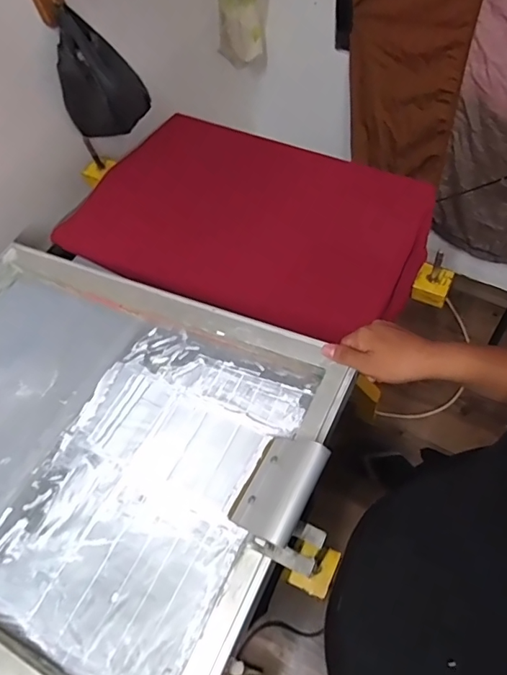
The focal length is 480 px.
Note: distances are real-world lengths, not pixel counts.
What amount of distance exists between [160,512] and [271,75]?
1279 millimetres

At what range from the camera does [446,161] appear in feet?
4.305

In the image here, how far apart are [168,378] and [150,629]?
0.291 meters

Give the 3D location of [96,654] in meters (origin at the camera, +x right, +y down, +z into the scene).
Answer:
(-0.152, 0.319, 0.550)

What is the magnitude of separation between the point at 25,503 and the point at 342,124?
1272 mm

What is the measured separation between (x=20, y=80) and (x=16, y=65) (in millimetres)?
29

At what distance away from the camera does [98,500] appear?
0.638 meters

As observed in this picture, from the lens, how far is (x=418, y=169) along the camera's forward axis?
4.559 feet

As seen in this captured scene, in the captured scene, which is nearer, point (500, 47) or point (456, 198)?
point (500, 47)

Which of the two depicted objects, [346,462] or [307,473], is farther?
[346,462]

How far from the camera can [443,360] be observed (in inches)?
20.95

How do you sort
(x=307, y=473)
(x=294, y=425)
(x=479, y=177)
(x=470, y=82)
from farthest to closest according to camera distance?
(x=479, y=177)
(x=470, y=82)
(x=294, y=425)
(x=307, y=473)

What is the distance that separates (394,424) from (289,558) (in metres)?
1.116

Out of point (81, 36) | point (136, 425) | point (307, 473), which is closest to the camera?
point (307, 473)

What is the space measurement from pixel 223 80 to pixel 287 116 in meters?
0.216

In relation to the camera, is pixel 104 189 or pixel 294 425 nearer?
pixel 294 425

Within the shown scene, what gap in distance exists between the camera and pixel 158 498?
0.617 metres

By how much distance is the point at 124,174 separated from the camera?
98.3cm

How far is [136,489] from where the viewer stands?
0.631m

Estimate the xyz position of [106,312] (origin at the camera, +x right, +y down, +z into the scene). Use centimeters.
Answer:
(-22.3, -4.2, 80.2)

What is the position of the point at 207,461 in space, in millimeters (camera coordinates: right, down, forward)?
(-50, 150, 621)

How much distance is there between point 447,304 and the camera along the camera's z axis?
5.353 feet

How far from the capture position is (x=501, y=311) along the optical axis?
5.383 ft
